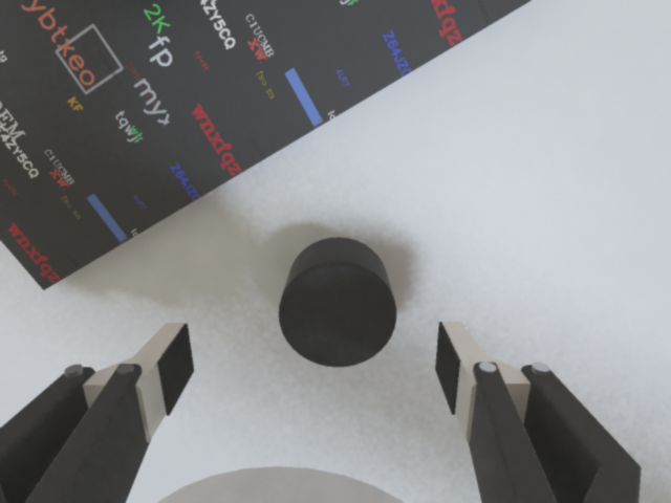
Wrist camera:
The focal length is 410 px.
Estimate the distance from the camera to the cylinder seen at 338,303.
15.1 cm
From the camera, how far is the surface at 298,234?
17.6 cm
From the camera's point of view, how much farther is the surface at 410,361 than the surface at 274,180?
2.7 cm
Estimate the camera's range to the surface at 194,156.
15.6 cm
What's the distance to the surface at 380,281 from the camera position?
14.8 cm
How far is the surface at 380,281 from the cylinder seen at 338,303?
1.7 cm
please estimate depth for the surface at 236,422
20.8 cm
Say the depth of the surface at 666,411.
20.3 cm
